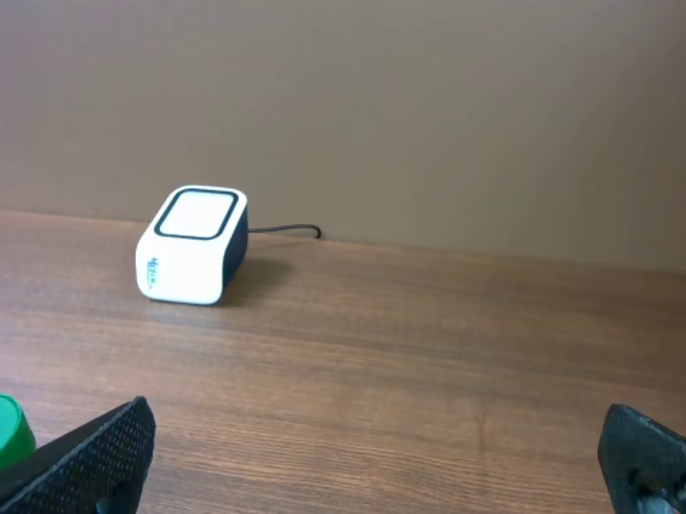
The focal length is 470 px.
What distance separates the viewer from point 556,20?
492 mm

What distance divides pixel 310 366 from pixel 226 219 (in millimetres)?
192

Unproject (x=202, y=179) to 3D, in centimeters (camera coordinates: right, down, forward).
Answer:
(-18.9, -10.5, 64.2)

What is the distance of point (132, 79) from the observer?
59.4cm

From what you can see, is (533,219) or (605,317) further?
(533,219)

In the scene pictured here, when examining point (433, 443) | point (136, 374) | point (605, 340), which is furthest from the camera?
point (605, 340)

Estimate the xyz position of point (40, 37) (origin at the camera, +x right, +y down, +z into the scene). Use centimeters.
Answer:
(-36.7, -26.8, 58.9)

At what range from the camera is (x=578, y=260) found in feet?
2.00

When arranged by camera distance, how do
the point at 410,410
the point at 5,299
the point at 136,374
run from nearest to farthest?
the point at 410,410, the point at 136,374, the point at 5,299

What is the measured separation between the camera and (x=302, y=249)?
2.025ft

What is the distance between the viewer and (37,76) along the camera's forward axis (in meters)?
0.61

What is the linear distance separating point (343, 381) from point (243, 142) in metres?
0.36

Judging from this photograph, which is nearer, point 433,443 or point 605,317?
point 433,443

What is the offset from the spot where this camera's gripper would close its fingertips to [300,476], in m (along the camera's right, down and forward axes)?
(-0.034, 0.107, 0.206)

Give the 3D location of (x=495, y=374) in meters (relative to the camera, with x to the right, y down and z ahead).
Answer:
(0.133, 0.103, 0.396)

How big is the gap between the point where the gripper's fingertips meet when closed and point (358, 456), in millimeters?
243

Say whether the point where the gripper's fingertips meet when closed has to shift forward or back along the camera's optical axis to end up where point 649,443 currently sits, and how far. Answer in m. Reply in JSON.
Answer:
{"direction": "back", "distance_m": 0.020}

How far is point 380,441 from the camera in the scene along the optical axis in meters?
0.33

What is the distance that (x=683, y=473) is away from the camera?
0.07 metres

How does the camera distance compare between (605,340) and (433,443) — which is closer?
(433,443)

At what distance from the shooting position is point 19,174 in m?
0.68

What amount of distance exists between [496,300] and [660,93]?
308 mm

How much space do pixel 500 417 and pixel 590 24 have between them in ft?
1.42

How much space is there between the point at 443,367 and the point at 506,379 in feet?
0.18

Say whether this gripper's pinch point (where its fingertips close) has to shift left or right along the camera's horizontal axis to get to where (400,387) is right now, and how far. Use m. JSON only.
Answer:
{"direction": "right", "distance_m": 0.041}

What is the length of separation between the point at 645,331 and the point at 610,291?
0.08 meters

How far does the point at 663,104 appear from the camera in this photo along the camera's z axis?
0.51 metres
